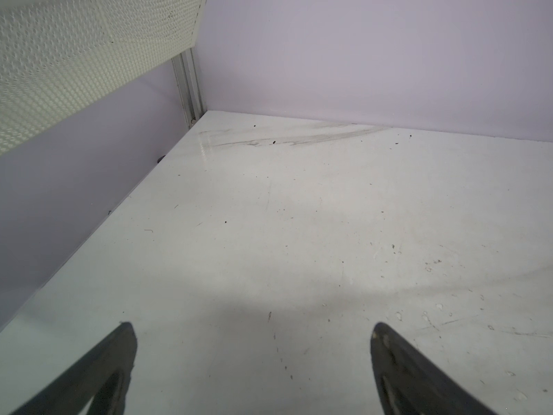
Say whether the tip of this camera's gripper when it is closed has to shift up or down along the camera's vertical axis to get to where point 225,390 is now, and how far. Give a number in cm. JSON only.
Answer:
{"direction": "down", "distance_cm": 6.1}

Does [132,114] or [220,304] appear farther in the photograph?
[132,114]

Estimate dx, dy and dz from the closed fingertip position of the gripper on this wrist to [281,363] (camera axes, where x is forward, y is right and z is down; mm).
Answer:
(67, 12, 50)

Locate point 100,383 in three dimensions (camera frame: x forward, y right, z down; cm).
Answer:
(6.9, -5.5, 5.1)

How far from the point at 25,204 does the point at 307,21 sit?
0.41 m

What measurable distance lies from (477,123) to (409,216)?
0.25 m

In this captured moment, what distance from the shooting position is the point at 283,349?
0.17 m

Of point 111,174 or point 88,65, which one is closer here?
point 88,65

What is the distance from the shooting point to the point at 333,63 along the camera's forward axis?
0.37 metres

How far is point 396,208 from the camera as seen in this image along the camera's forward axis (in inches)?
10.14

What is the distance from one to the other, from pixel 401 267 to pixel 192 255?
0.613 feet

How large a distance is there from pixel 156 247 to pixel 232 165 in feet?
0.46

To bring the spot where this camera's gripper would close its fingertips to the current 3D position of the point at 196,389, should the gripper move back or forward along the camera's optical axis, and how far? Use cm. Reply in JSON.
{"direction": "forward", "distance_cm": 5.6}

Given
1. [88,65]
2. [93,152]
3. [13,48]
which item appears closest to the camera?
[13,48]

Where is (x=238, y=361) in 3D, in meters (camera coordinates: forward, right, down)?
(0.162, -0.027, 0.100)

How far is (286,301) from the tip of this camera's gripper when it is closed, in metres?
0.10

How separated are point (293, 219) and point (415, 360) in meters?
0.18

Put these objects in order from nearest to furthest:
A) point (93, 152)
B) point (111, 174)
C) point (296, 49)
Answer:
point (93, 152) → point (111, 174) → point (296, 49)

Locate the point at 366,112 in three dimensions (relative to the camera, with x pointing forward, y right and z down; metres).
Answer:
(0.407, 0.150, -0.149)

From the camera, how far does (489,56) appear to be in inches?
12.91

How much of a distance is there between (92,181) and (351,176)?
320 millimetres

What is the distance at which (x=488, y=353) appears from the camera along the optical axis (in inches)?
6.71

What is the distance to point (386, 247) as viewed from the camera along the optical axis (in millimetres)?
225

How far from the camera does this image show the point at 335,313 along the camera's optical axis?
185mm

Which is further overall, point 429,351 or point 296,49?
point 296,49

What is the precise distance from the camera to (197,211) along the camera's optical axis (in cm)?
25.8

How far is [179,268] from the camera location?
0.686 ft
